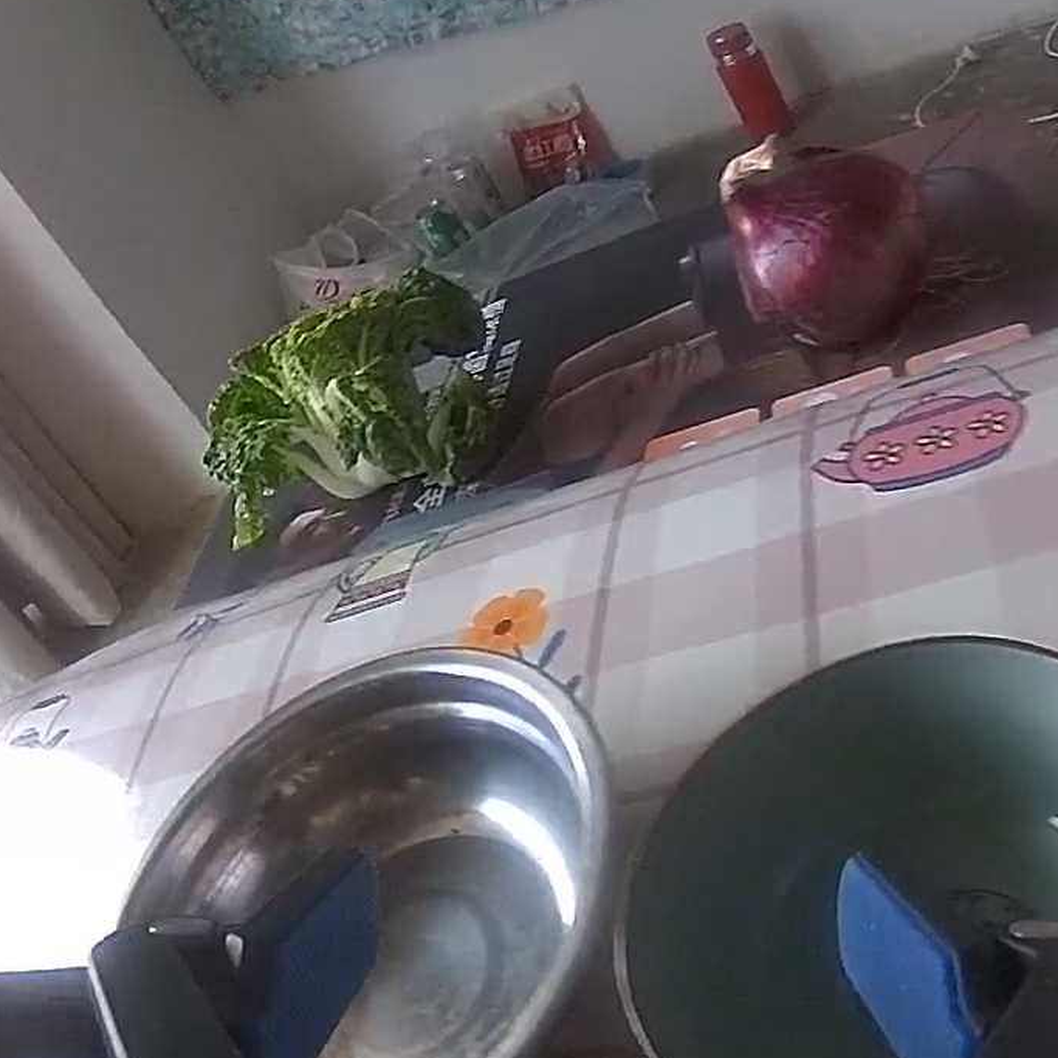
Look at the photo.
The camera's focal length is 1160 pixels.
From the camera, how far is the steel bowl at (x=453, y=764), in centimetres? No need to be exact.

~34 cm

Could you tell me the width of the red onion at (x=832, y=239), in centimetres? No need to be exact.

~9 cm

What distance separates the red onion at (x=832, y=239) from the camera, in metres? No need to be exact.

~0.47 m

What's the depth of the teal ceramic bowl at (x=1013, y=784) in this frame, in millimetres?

~239 mm

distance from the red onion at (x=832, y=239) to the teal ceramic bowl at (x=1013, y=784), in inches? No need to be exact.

~12 in

